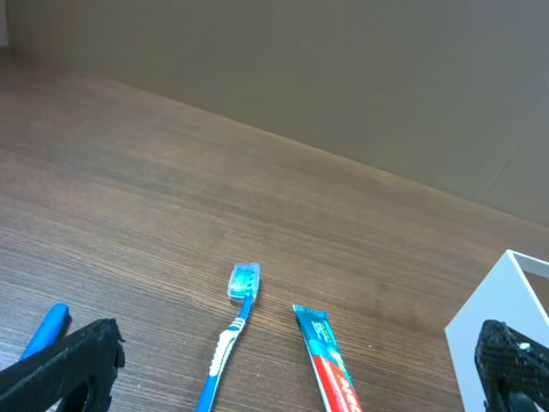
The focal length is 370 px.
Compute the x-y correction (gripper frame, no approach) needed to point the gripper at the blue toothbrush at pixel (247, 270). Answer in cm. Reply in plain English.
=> Move the gripper 4.4 centimeters left and 11.5 centimeters down.
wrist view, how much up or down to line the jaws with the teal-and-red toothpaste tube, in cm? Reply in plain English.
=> Go 14.2 centimeters down.
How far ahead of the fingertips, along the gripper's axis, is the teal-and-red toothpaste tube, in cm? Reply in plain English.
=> Approximately 11.2 centimeters.
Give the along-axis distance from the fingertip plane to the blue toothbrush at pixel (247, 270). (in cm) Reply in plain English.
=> Roughly 18.8 centimeters ahead of the tips.
